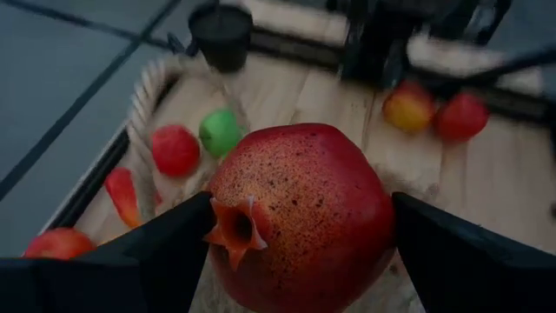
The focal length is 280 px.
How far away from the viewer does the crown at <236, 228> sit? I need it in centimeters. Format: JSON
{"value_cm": 8.8}
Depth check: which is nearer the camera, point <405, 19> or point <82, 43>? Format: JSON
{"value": "point <405, 19>"}
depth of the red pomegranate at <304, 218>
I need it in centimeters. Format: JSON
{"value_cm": 8.2}
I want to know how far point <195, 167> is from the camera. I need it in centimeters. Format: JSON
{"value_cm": 46.0}
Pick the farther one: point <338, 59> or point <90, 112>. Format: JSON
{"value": "point <90, 112>"}
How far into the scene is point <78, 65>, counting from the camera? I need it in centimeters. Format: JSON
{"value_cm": 187.0}
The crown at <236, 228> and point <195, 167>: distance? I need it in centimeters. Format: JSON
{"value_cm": 39.2}
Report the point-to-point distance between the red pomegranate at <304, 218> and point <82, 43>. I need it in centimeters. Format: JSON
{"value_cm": 251.1}
